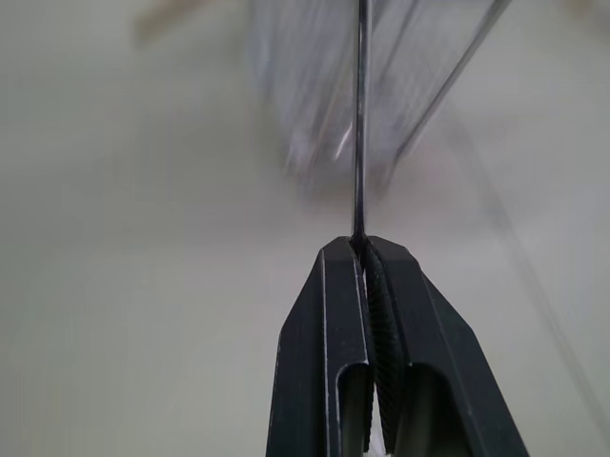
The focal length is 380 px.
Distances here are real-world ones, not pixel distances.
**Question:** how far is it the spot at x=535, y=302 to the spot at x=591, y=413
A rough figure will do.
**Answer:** distance from the spot at x=535, y=302 to the spot at x=591, y=413 is roughly 3 in

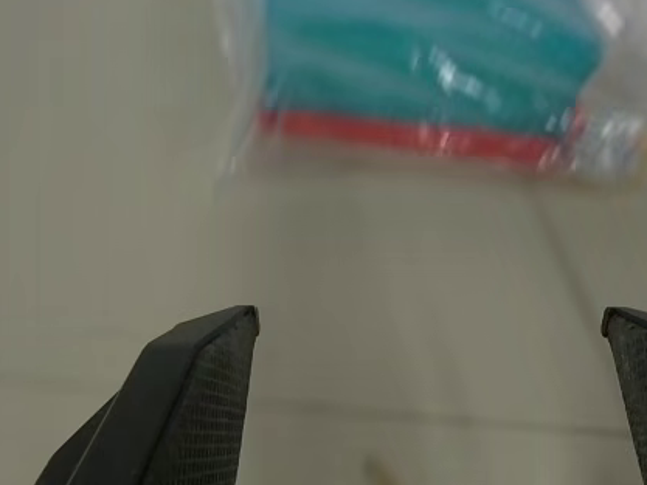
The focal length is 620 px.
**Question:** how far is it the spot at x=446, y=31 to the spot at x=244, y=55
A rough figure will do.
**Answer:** distance from the spot at x=446, y=31 to the spot at x=244, y=55 is roughly 5 in

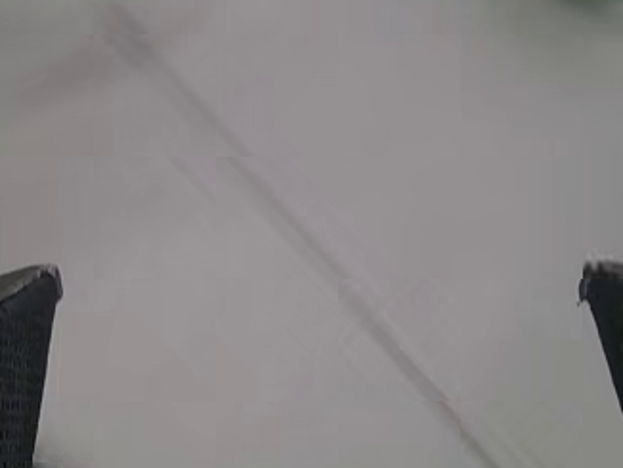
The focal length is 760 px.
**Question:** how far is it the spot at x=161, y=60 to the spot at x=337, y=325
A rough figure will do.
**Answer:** distance from the spot at x=161, y=60 to the spot at x=337, y=325 is roughly 5 in

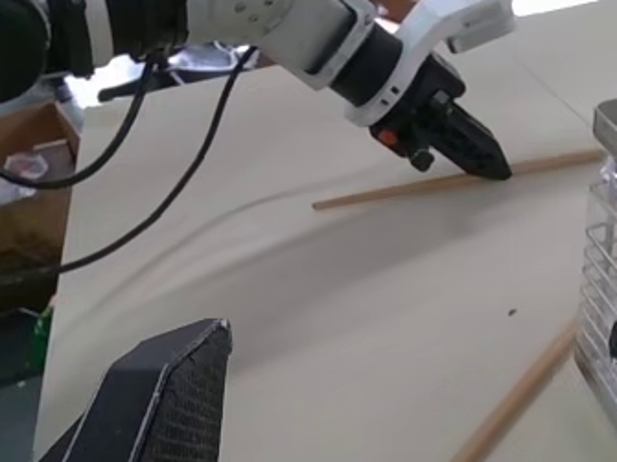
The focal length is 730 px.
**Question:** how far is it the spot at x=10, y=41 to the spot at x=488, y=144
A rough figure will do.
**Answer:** distance from the spot at x=10, y=41 to the spot at x=488, y=144 is roughly 12 in

